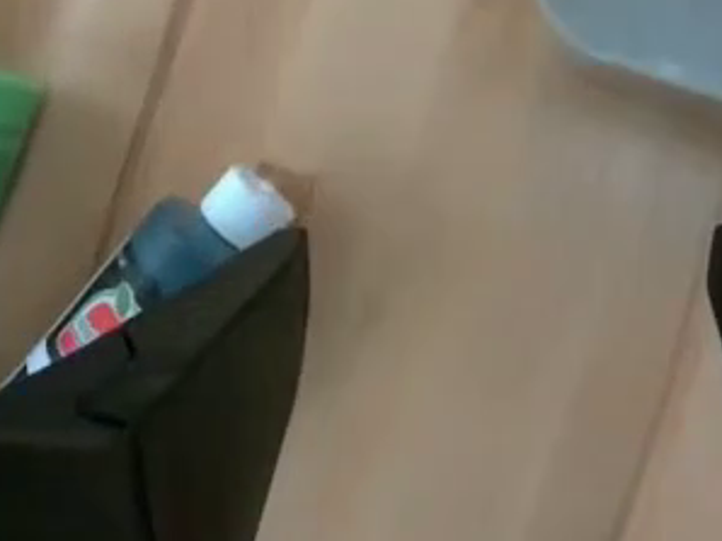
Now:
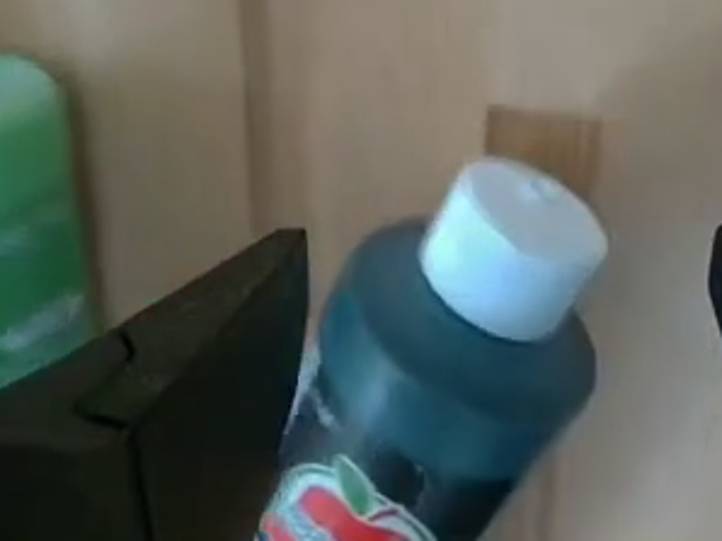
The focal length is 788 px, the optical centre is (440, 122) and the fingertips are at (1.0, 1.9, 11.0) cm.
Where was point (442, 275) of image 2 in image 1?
[209, 209]
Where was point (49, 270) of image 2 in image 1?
out of view
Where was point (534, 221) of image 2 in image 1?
[260, 196]
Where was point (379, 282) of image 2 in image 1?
[177, 207]
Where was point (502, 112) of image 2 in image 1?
[267, 164]
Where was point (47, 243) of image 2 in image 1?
out of view
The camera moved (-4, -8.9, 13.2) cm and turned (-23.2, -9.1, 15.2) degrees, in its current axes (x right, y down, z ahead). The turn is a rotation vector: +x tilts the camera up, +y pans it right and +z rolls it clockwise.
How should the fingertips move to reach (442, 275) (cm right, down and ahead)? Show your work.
In image 1: (209, 209)
Lens distortion: small
With the camera's turn undone = (209, 209) rotated by (23.2, 9.1, -15.2) degrees = (324, -70)
Parallax in y = -70 - 275 = -345 px
Pixels from centre = -70 - 122 = -192 px
Depth = (focal length * move down - pixels from centre * move ahead) / parallax = (788 * (-8.9) - (-192) * 13.2) / (-345) = (-7013.2 - (-2534.4)) / (-345) = -4478.8 / (-345) = 13.0 cm
Right of the camera = (x - centre x) * depth / focal length = (442 - 440) * 13.0 / 788 = 0.0 cm
Down from the camera = (y - centre y) * depth / focal length = (275 - 122) * 13.0 / 788 = 2.5 cm
Offset = (right, down, depth) - fingertips = (0.0, 2.5, 13.0) - (1.0, 1.9, 11.0) = (-1.0, 0.6, 2.0) cm
Is that point where the fingertips would close? no
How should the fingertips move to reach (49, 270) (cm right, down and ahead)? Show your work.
In image 1: out of view, so can't triangulate
Depth by eye: about 15.3 cm
Right of the camera = (x - centre x) * depth / focal length = (49 - 440) * 15.3 / 788 = -7.6 cm
Down from the camera = (y - centre y) * depth / focal length = (270 - 122) * 15.3 / 788 = 2.9 cm
Offset = (right, down, depth) - fingertips = (-7.6, 2.9, 15.3) - (1.0, 1.9, 11.0) = (-8.6, 1.0, 4.3) cm
Is that point where the fingertips would close? no
